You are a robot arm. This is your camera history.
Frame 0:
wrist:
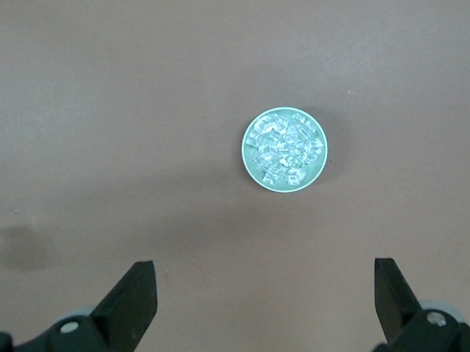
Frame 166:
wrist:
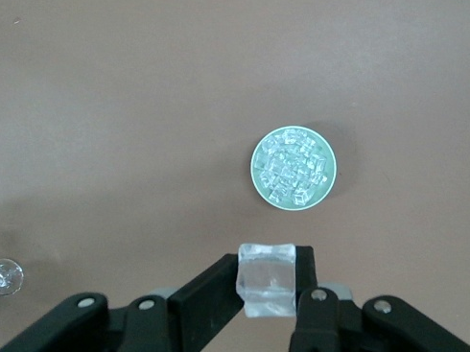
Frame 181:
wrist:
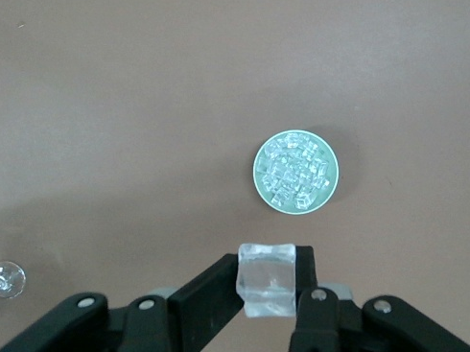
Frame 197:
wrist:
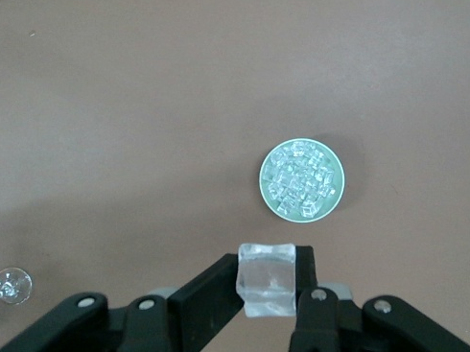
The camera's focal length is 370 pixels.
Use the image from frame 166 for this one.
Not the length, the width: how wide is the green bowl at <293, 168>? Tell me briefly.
The green bowl at <293, 168>: about 0.135 m.
